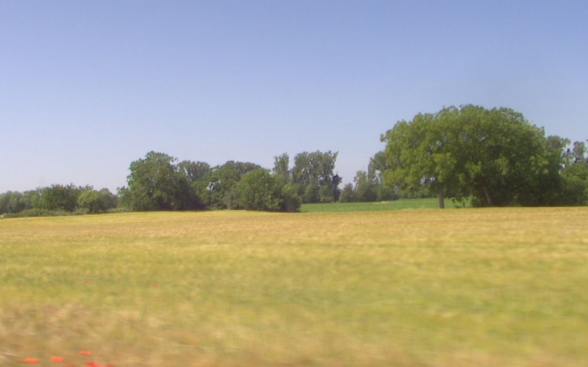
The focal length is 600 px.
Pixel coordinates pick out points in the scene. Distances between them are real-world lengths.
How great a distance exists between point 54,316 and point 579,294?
774 centimetres

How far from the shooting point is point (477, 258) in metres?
14.7

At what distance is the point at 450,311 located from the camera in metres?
8.90

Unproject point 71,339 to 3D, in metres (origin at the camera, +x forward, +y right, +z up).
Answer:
(6.36, -2.46, -1.65)

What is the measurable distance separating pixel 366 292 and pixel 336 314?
2152mm

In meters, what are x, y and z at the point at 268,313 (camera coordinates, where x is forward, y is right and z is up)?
(7.96, -0.34, -1.68)

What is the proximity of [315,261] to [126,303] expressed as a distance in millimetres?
7236

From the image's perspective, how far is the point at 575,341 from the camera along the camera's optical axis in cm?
627

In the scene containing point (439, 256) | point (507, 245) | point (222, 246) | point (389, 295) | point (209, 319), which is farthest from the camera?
point (222, 246)

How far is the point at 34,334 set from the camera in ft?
22.2

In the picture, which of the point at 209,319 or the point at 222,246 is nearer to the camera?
the point at 209,319

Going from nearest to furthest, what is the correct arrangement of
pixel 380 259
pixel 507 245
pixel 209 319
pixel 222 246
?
pixel 209 319 → pixel 380 259 → pixel 507 245 → pixel 222 246

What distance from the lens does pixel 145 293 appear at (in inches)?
412

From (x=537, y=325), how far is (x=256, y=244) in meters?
15.0

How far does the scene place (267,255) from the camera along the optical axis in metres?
16.9

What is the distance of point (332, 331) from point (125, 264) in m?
9.79

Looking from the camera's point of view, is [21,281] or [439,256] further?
[439,256]

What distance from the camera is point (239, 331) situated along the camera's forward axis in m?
7.26

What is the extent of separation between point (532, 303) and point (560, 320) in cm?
92

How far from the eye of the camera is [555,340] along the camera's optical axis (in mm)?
6443

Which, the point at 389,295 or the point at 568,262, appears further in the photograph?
the point at 568,262

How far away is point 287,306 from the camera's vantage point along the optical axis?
956 centimetres

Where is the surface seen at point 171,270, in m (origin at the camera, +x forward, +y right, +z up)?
(14.65, -3.08, -2.09)
